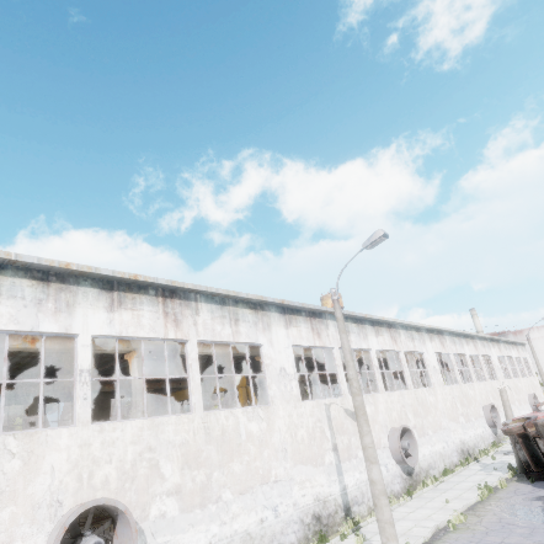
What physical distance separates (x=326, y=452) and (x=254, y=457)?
4.69m

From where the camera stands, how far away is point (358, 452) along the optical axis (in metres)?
19.8

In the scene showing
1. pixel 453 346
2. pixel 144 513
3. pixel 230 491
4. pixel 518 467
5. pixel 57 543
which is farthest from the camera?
pixel 453 346

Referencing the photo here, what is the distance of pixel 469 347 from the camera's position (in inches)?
1541

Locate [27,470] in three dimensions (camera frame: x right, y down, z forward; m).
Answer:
(-6.08, 4.98, 9.19)

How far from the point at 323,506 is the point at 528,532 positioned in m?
7.20

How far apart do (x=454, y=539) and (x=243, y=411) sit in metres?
8.64

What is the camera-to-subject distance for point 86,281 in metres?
12.1

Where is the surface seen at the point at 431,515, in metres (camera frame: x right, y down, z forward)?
(6.88, 10.72, 17.53)

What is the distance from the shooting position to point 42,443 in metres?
9.63

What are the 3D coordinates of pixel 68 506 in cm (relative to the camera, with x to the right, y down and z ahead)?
(-526, 607, 958)

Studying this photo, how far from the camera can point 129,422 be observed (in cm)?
1156

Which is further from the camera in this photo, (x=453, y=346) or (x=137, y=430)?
(x=453, y=346)

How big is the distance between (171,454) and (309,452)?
281 inches

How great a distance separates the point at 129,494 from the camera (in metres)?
10.8

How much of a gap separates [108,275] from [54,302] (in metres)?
1.83

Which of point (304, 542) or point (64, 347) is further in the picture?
point (304, 542)

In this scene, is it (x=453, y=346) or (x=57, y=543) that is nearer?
(x=57, y=543)

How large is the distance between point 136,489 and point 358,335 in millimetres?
16013

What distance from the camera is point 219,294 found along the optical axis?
16.0 metres

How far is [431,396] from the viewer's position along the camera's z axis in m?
28.6

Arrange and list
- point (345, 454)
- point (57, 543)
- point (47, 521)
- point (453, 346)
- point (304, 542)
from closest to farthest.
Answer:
1. point (57, 543)
2. point (47, 521)
3. point (304, 542)
4. point (345, 454)
5. point (453, 346)

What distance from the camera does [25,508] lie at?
888 cm
